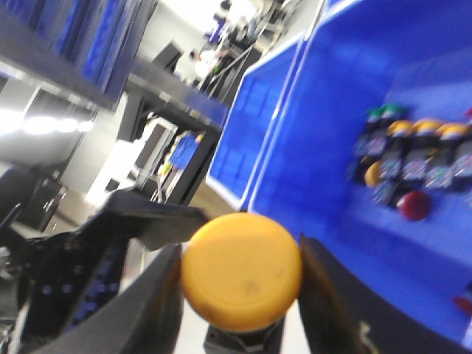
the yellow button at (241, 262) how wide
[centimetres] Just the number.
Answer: 3.3
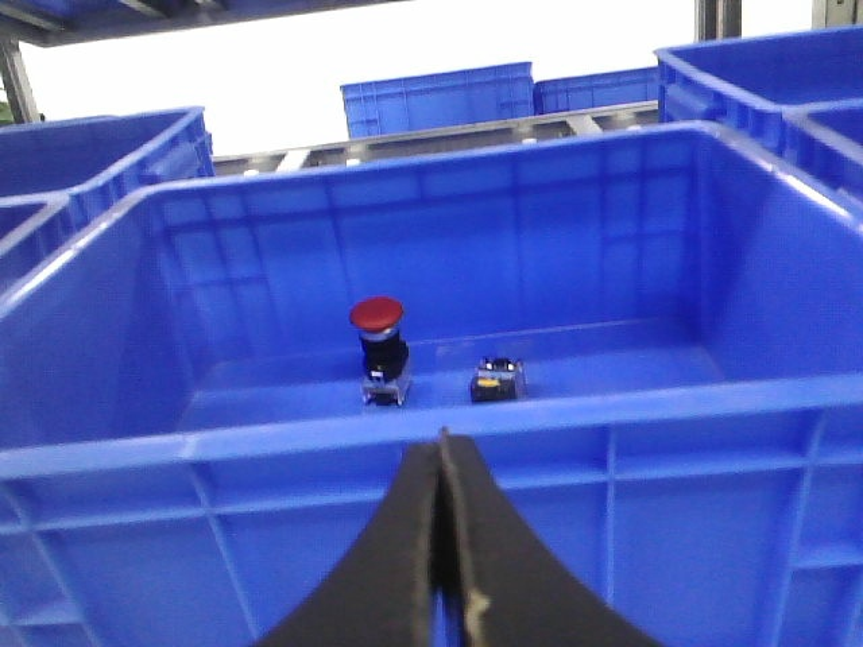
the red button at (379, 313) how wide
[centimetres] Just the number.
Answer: 3.6
